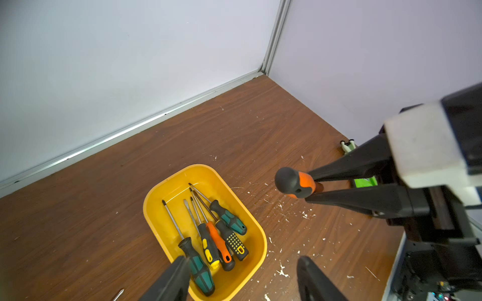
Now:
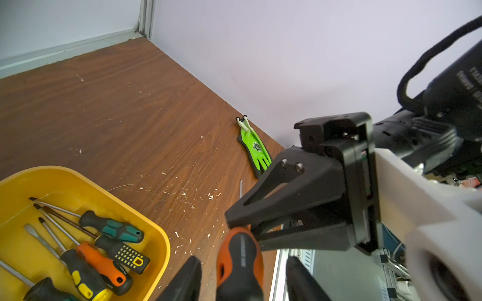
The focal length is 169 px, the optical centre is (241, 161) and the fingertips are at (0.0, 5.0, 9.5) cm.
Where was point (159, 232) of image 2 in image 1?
[260, 231]
